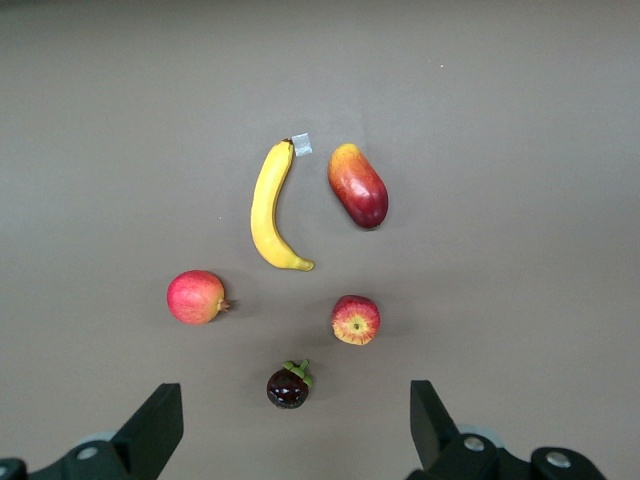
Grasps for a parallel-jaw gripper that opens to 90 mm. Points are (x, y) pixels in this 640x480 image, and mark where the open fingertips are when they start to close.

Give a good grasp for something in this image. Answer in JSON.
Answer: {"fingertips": [[246, 215], [284, 208]]}

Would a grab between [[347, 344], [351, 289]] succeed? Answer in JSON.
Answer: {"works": true}

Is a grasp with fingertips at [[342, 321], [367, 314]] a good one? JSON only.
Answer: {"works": false, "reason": "too_narrow"}

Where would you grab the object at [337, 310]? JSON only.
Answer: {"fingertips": [[325, 323], [385, 312]]}

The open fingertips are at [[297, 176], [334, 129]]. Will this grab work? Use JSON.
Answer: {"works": false, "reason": "misses"}

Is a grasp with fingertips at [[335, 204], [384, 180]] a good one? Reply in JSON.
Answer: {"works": true}

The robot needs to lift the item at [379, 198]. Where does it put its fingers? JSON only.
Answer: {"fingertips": [[333, 204], [382, 170]]}

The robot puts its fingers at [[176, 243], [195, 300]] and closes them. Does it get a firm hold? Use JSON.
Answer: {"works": false, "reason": "finger_hits_object"}

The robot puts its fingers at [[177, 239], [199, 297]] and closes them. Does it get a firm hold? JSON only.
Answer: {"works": false, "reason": "finger_hits_object"}

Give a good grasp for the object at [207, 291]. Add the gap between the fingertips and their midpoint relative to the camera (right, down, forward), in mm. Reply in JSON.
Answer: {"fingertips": [[179, 270], [215, 321]], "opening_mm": 90, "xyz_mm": [-180, 74, 555]}

